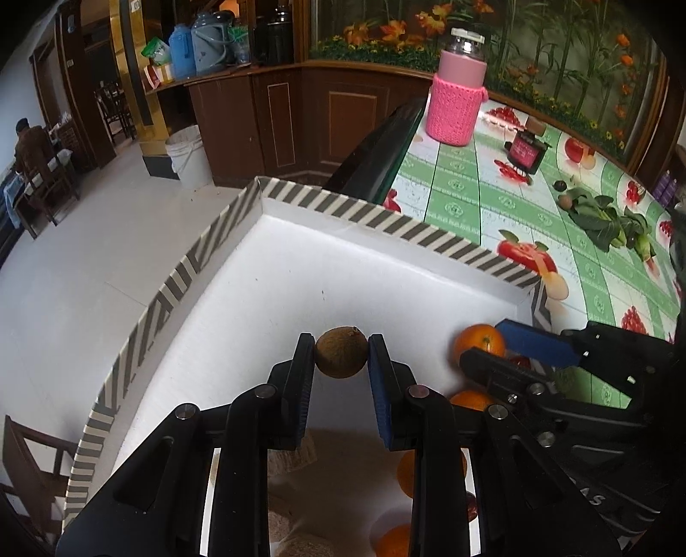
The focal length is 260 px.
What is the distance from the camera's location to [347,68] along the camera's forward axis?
89.8 cm

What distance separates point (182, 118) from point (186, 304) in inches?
74.87

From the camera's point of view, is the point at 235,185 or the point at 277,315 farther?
the point at 235,185

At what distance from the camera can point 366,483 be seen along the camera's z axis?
0.105 meters

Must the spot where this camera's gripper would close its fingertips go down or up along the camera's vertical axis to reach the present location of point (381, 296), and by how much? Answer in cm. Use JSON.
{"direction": "up", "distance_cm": 2.4}

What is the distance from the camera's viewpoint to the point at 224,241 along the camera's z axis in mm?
163

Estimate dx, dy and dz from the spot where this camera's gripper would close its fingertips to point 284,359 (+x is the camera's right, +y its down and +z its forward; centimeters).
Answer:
(-3.1, 1.0, 1.2)

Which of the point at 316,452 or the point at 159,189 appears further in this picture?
the point at 159,189

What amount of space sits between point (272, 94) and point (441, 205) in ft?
3.886

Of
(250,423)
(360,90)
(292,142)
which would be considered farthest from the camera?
(292,142)

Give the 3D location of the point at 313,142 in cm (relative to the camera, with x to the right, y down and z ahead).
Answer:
(-14.2, -74.3, 128.4)

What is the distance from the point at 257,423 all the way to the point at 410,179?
0.899ft

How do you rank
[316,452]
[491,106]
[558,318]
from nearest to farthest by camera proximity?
[316,452], [558,318], [491,106]

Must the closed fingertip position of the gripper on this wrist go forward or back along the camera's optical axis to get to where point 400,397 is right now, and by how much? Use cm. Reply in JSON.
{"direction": "back", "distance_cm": 5.4}

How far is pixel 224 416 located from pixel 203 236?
108mm

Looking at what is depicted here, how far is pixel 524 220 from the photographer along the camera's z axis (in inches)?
9.72

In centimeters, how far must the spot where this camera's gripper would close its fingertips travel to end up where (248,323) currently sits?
5.9

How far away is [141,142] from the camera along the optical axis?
1.395 m

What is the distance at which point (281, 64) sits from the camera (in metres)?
0.899

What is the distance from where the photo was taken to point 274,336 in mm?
149

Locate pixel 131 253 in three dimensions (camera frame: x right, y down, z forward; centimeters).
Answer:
(-121.2, -15.7, 118.1)

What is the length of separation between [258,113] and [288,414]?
53.48 inches

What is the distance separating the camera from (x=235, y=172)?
1.380 metres

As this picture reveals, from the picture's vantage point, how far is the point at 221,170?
1.392 meters

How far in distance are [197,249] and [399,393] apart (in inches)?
5.17

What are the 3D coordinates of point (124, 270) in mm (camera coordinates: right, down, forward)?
(-1193, -54, 1110)

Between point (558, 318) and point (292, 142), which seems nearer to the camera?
point (558, 318)
